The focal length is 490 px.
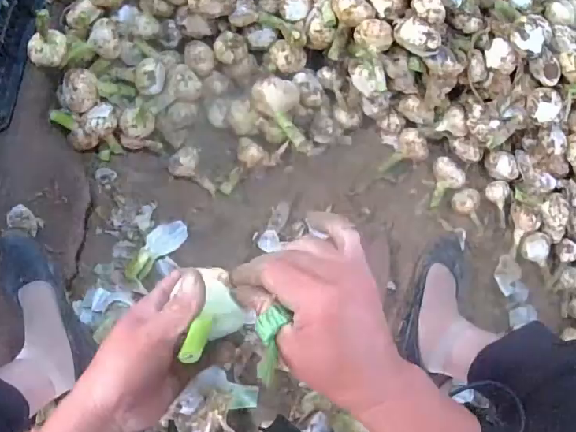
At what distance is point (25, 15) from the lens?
1.879 feet

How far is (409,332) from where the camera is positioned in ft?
2.115

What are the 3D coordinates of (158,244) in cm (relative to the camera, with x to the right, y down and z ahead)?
(-17.9, 3.9, 65.4)

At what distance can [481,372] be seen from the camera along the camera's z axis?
53.4cm

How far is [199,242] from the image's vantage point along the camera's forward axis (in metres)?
0.702

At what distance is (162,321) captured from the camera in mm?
284

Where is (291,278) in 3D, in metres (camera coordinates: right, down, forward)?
(0.002, 0.035, 0.277)

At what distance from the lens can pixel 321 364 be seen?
26.4 centimetres

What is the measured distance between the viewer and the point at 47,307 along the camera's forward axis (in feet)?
1.786

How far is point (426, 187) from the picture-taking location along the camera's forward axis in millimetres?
761

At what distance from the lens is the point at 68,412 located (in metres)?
0.255
